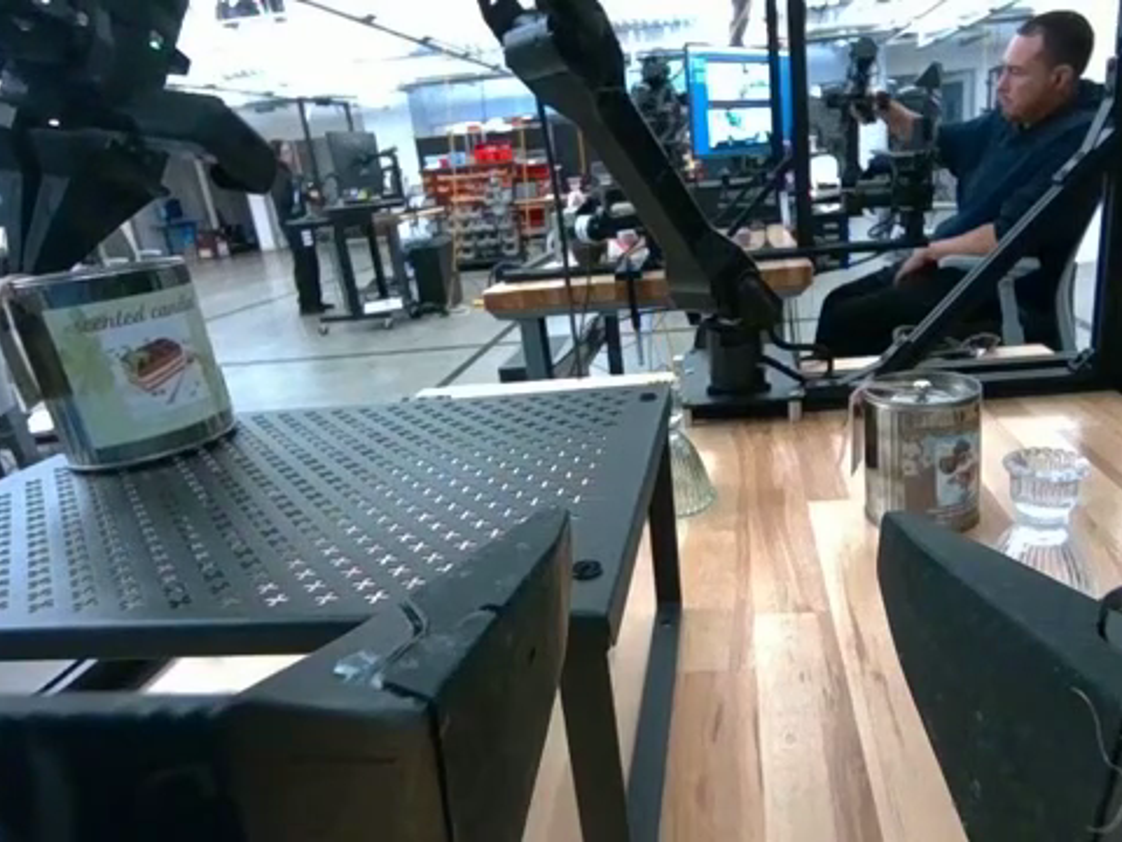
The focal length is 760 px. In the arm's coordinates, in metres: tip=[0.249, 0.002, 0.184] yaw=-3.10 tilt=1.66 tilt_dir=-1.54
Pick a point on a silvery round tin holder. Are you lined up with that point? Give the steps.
Silvery round tin holder: at (92, 330)
Spot straight below the gripper: below the picture
Error right in the picture ≈ -0.268 m
Error up in the picture ≈ 0.236 m
Picture right, in the arm's axes = (cos(yaw), sin(yaw)) = (cos(-3.10), sin(-3.10)) = (-0.999, -0.042)
Picture up, in the arm's axes = (-sin(yaw), cos(yaw)) = (0.042, -0.999)
Move = error right * picture right + error up * picture up = -0.268 * (-0.999, -0.042) + 0.236 * (0.042, -0.999) = (0.278, -0.225) m
Goal = tip + move = (0.249, 0.002) + (0.278, -0.225) = (0.527, -0.223) m
Distance to move = sqrt(0.278^2 + (-0.225)^2) = 0.358 m
Lined up (within 0.02 m)? 0.358 >= 0.02, so no
